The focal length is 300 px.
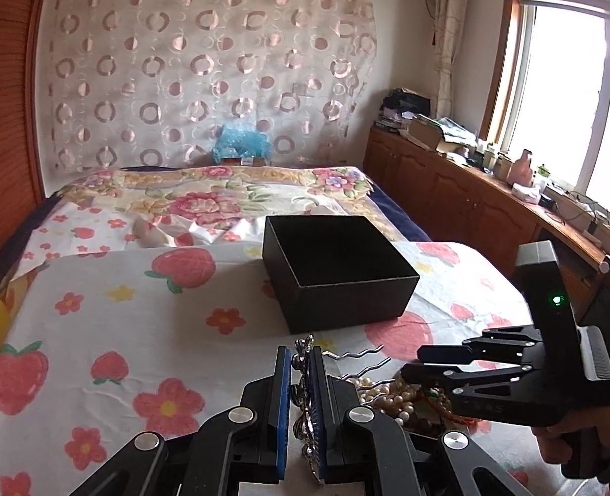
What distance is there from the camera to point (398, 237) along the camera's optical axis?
3.634 ft

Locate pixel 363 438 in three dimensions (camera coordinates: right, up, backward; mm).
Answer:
(15, -48, -66)

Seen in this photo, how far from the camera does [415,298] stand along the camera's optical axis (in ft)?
1.14

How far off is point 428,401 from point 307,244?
0.22m

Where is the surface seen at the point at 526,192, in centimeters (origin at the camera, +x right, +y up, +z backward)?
(107.0, 30.2, -117.4)

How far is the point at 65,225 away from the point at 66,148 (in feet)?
4.38

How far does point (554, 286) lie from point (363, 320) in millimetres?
191

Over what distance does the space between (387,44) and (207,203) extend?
6.191 ft

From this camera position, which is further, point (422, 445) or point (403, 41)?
point (403, 41)

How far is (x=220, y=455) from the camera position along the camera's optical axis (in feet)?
0.18

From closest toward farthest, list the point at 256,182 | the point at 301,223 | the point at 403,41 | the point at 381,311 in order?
1. the point at 381,311
2. the point at 301,223
3. the point at 256,182
4. the point at 403,41

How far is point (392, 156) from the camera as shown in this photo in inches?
80.77

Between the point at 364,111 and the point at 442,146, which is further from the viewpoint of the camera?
the point at 364,111

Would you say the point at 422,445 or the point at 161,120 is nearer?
the point at 422,445

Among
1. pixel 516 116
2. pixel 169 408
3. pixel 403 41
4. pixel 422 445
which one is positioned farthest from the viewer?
pixel 403 41

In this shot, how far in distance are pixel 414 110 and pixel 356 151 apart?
57.8 centimetres

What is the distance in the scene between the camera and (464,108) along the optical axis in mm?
1810

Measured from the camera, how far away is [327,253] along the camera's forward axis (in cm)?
37.7

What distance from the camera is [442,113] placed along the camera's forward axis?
6.271 feet

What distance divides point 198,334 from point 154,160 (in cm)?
198.5

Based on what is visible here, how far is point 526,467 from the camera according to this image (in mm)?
161

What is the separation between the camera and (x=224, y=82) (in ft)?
5.79

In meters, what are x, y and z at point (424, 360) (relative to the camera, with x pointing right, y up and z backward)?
(0.113, -0.102, -0.255)
